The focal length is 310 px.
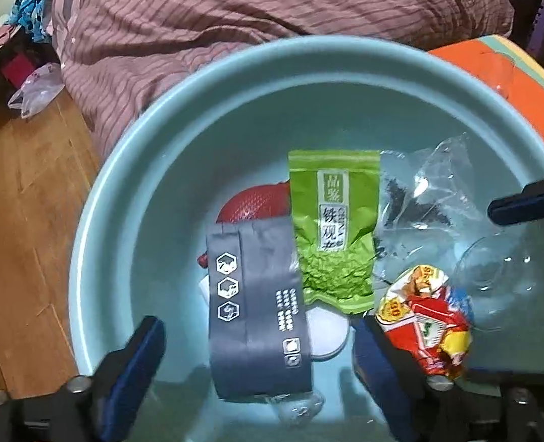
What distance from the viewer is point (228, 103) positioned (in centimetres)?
17.1

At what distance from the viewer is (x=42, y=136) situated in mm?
1058

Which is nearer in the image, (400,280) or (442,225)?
(400,280)

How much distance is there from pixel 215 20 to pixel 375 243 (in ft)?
1.200

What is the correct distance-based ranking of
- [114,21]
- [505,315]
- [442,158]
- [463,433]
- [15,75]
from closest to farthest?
[463,433]
[505,315]
[442,158]
[114,21]
[15,75]

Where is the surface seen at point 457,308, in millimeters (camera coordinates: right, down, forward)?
(111, 50, 155)

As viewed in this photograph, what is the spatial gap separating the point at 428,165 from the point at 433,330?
4.38 inches

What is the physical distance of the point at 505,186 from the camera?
0.507 feet

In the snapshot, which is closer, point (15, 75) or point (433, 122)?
point (433, 122)

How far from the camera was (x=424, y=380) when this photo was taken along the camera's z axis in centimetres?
7.2

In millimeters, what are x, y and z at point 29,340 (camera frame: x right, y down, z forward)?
(-766, 368, 706)

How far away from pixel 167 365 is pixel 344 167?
0.145 m

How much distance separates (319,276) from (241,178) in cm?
8.2

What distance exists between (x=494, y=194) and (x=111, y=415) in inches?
8.79

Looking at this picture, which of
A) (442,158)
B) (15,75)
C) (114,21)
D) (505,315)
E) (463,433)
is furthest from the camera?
(15,75)

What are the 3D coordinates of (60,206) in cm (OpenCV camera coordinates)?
(-72.4, -5.9, 89.0)

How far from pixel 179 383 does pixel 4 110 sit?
2007mm

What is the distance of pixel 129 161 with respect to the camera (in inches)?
5.54

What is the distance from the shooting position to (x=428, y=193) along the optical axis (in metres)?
0.198

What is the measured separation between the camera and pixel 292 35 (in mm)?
383

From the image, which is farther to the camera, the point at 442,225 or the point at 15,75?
the point at 15,75

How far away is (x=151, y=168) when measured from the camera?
0.153 m

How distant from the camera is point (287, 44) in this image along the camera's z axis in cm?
16.4
